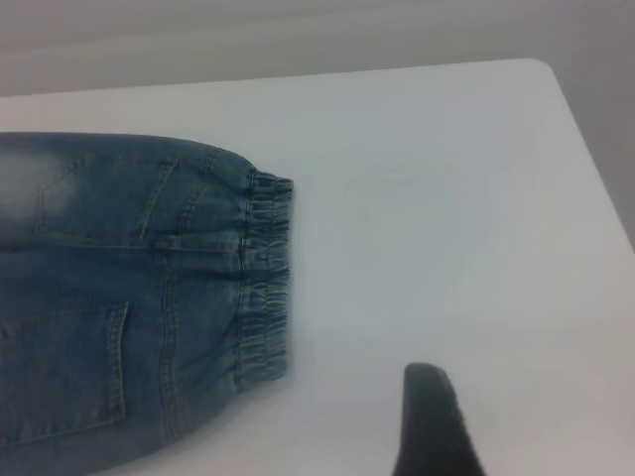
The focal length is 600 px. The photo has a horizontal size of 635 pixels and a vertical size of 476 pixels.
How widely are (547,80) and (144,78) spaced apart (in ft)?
1.617

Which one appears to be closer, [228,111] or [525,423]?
[525,423]

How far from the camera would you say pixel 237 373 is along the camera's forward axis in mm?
458

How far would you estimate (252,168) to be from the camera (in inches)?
23.31

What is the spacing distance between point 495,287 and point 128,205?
0.346m

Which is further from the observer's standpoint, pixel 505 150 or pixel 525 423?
pixel 505 150

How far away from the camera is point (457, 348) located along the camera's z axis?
468 millimetres

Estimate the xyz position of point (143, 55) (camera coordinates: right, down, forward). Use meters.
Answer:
(-0.213, -0.239, 0.767)

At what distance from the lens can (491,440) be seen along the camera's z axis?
422 mm

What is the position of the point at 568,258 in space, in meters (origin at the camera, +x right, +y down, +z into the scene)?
(0.215, 0.012, 0.511)

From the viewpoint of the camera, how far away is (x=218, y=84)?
71.0 cm

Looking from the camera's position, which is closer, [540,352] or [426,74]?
[540,352]

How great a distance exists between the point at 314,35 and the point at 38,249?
1.313 feet

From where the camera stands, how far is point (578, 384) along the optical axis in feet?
1.448

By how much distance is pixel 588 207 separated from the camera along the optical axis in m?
0.543

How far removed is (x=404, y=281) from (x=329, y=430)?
14.3 cm

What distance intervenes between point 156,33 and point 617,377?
62.1 centimetres

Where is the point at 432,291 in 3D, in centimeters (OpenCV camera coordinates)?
(10.0, 3.9, 50.3)

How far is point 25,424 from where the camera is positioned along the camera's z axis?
0.454m

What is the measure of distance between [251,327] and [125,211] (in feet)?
0.620

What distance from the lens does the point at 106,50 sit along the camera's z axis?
76.3 cm
